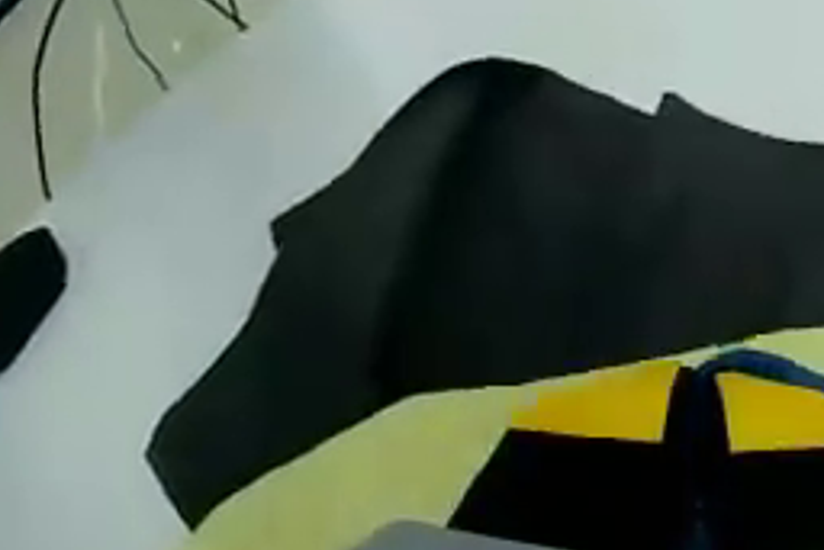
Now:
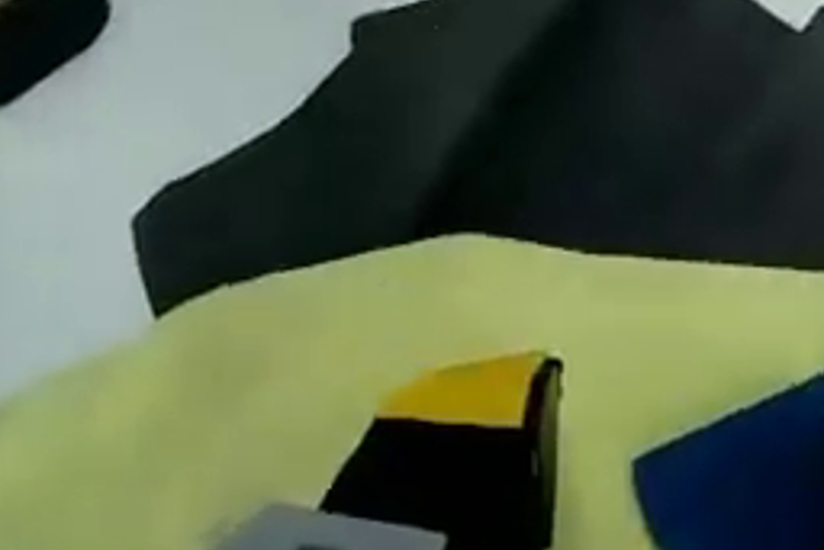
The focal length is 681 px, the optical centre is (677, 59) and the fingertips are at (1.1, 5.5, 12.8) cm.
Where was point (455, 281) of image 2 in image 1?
[422, 436]
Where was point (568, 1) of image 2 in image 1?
[451, 142]
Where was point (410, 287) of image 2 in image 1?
[385, 452]
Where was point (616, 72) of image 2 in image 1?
[505, 205]
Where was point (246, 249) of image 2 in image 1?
[244, 455]
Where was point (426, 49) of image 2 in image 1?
[338, 231]
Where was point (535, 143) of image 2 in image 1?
[453, 290]
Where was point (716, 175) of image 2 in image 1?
[616, 277]
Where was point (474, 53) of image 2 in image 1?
[380, 221]
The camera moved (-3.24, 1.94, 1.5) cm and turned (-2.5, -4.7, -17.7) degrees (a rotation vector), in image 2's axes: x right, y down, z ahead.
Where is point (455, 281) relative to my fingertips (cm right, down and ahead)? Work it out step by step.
Match in image 1: (422, 436)
Lens distortion: too large to triangulate
Estimated depth ≈ 16.1 cm
Right of the camera ≈ -5.7 cm
Down from the camera ≈ 5.7 cm
Offset = (right, down, depth) - fingertips = (-5.7, 5.7, 16.1) - (1.1, 5.5, 12.8) = (-6.8, 0.2, 3.3) cm
If I closed now, would that point be between the fingertips? no
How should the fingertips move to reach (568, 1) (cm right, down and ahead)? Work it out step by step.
Match in image 1: (451, 142)
Lens distortion: too large to triangulate
Estimated depth ≈ 23.8 cm
Right of the camera = (x - centre x) · depth / focal length = (568 - 677) · 23.8 / 681 = -3.8 cm
Down from the camera = (y - centre y) · depth / focal length = (1 - 59) · 23.8 / 681 = -2.0 cm
Offset = (right, down, depth) - fingertips = (-3.8, -2.0, 23.8) - (1.1, 5.5, 12.8) = (-4.9, -7.5, 11.0) cm
If I closed now, would that point be between the fingertips? no
